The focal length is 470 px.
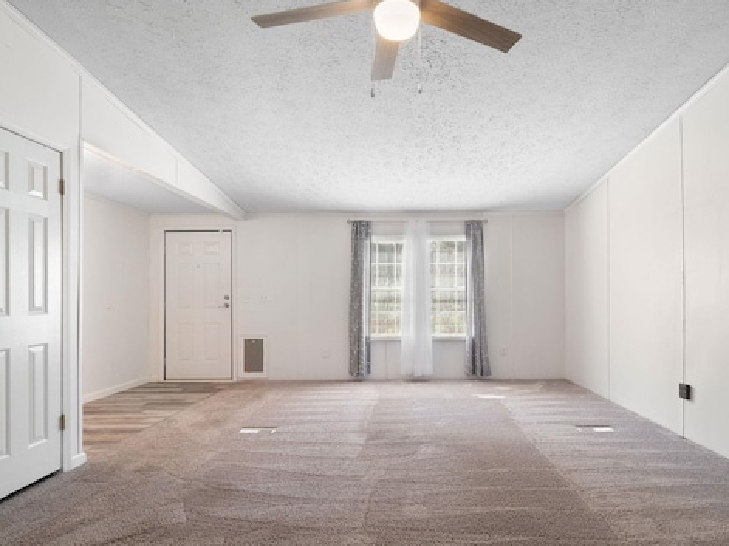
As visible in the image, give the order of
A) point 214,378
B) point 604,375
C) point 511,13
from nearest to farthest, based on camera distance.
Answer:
1. point 511,13
2. point 604,375
3. point 214,378

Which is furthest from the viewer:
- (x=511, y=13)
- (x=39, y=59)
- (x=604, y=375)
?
(x=604, y=375)

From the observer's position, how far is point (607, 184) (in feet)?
16.2

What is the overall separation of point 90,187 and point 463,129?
4109 millimetres

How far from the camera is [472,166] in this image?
4682 millimetres

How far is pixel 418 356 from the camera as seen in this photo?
6491 mm

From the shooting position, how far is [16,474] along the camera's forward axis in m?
2.66

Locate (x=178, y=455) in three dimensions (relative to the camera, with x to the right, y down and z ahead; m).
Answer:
(-1.29, 1.28, 3.31)

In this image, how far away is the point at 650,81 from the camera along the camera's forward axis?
3.00 meters

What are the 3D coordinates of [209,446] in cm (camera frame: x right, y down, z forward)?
(-114, 130, 352)

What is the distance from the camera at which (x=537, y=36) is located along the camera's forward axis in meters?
2.57

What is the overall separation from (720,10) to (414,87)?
1.72 metres

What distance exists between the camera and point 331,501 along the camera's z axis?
2.42m

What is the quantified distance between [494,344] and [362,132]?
12.8 ft

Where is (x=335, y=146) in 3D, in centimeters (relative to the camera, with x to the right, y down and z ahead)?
(-25, -113, 426)

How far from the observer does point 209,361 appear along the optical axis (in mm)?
6809

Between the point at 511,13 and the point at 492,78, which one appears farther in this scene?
the point at 492,78

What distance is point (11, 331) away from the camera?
8.82ft

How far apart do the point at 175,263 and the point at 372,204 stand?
294 cm

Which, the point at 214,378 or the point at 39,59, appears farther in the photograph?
the point at 214,378

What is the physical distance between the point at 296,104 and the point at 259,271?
12.4 feet

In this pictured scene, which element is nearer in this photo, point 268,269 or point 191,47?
point 191,47

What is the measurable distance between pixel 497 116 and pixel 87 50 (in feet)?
8.89
